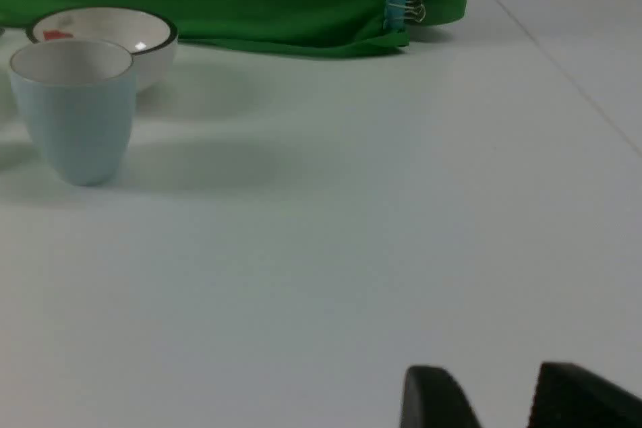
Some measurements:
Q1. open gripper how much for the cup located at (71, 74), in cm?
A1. ~6.6 centimetres

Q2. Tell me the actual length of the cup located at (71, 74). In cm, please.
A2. ~9.3 centimetres

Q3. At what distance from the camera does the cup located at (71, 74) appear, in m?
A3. ~0.402 metres

